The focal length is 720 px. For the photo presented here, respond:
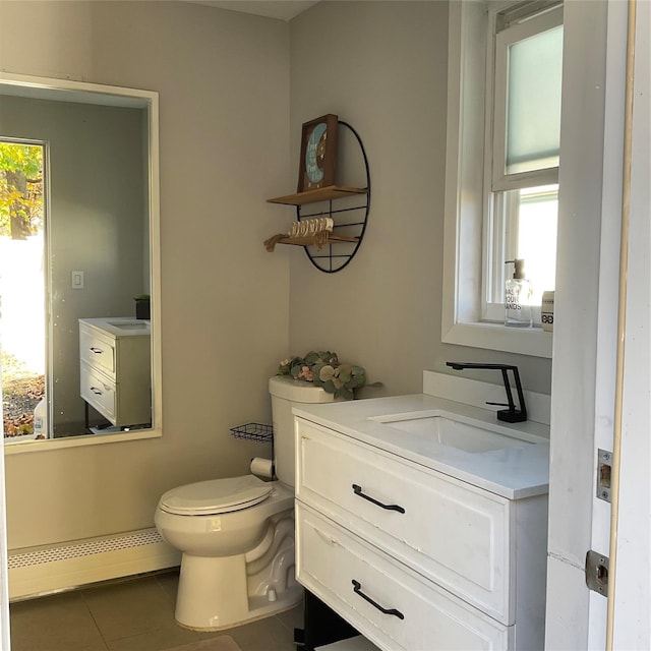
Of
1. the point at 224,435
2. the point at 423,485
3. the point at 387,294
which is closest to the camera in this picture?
the point at 423,485

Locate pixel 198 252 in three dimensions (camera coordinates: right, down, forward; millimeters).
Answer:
(-534, -307, 3016)

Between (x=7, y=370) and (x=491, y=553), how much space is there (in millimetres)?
2026

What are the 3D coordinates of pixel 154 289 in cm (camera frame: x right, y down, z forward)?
(-70, -15, 292)

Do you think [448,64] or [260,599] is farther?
[260,599]

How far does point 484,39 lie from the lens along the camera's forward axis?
2.20 m

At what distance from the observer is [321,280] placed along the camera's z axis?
296 cm

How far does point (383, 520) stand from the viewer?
1.76 m

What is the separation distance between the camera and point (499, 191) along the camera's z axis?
219cm

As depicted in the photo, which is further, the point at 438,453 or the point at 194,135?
the point at 194,135

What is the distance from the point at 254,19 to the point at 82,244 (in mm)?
1212

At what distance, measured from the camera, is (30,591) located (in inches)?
108

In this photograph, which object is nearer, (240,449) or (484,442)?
(484,442)

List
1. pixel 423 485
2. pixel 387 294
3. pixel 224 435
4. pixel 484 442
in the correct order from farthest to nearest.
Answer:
pixel 224 435 > pixel 387 294 > pixel 484 442 > pixel 423 485

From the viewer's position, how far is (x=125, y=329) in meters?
2.89

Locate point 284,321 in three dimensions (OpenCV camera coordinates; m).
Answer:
(-0.19, -0.02, 3.23)

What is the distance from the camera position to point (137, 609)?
2658 mm

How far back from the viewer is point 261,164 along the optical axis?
3.13 metres

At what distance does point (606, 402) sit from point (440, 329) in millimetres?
1515

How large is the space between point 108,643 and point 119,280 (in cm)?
134

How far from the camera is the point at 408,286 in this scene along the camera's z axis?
96.9 inches

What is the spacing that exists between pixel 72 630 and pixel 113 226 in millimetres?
1506

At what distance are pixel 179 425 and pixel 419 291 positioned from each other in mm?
1229
